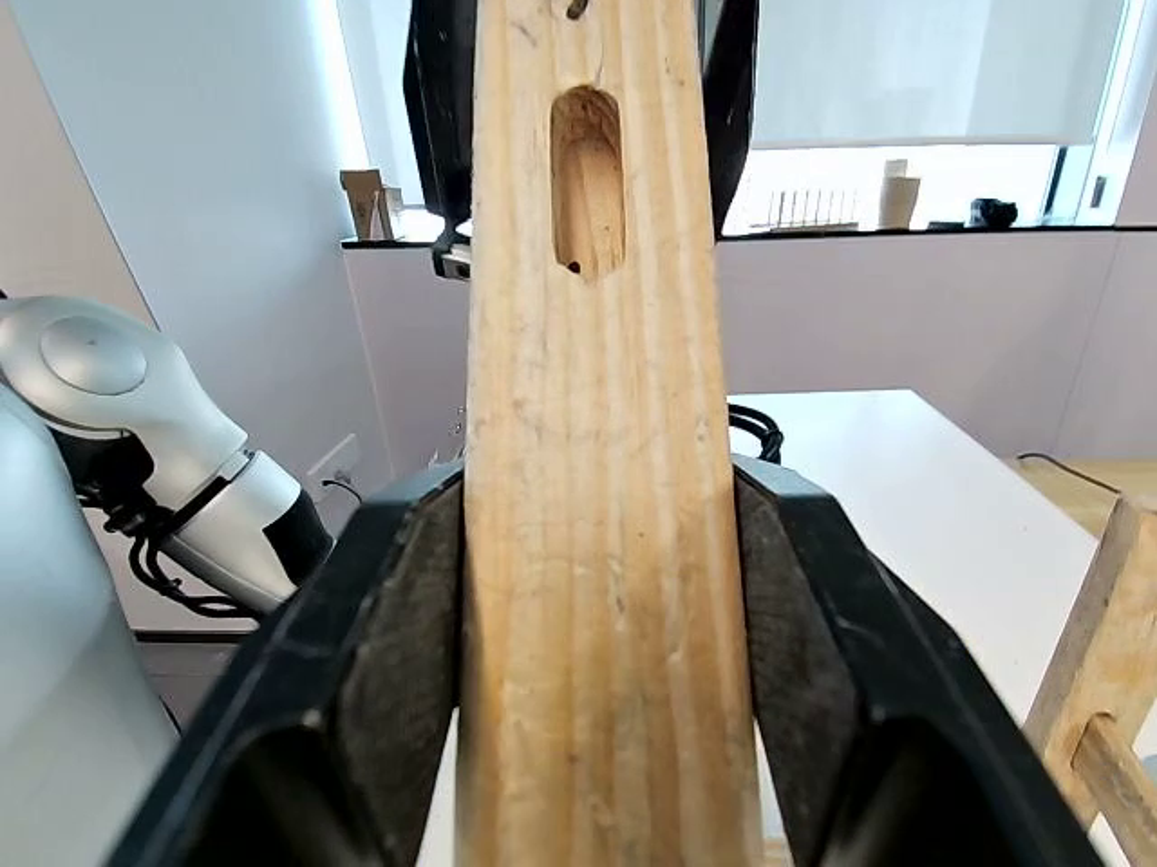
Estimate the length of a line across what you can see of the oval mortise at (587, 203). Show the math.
Physical span ≈ 3.6 cm
Edge pixels: (584, 85), (589, 277)
Span in pixels = √((589 − 584)² + (277 − 85)²) = 192 px
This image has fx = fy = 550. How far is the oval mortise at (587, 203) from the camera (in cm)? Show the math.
Depth = focal length × physical span ÷ span in pixels = 550 × 3.6 ÷ 192 = 10.3 cm
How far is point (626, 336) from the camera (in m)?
0.089
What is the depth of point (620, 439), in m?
0.084
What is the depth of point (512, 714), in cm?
7.4
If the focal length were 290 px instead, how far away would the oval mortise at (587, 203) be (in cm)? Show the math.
Depth = focal length × physical span ÷ span in pixels = 290 × 3.6 ÷ 192 = 5.4 cm
